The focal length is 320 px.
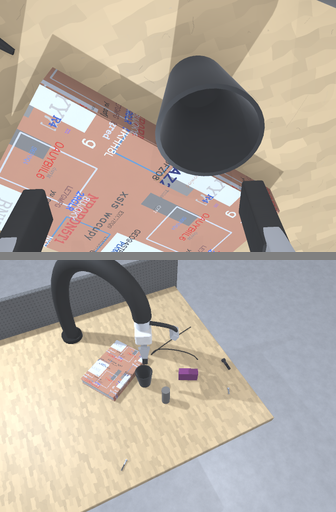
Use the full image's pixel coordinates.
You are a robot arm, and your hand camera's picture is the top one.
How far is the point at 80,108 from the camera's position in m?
0.23

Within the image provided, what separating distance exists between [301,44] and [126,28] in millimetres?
136

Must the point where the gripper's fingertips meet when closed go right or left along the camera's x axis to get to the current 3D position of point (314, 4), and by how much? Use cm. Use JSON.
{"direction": "right", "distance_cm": 11.7}

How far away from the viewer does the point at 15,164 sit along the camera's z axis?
0.852 feet

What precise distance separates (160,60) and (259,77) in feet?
0.27

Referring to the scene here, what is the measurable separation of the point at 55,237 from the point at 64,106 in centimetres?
14.7

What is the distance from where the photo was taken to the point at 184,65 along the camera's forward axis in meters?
0.23

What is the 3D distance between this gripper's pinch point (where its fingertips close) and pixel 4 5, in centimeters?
18.3

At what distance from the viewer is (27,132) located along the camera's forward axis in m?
0.24

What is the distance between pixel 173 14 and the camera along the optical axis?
0.23m

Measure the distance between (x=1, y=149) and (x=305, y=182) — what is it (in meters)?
0.29

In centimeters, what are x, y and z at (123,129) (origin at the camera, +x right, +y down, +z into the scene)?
(-3.5, 0.3, 24.5)

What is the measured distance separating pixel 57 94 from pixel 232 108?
0.13 meters

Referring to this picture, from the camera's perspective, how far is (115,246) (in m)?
0.32

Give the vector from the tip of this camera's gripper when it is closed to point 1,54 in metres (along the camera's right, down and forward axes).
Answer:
(-0.118, -0.087, 0.109)

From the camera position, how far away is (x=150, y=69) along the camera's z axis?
0.832 feet

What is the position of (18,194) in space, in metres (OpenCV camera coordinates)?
(-0.130, 0.060, 0.277)

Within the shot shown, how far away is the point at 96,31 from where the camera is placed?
0.777 feet

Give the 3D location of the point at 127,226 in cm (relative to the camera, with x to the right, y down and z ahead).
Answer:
(-3.8, 9.6, 30.2)

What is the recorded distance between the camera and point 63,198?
281mm

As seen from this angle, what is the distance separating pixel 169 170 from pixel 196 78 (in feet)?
0.34
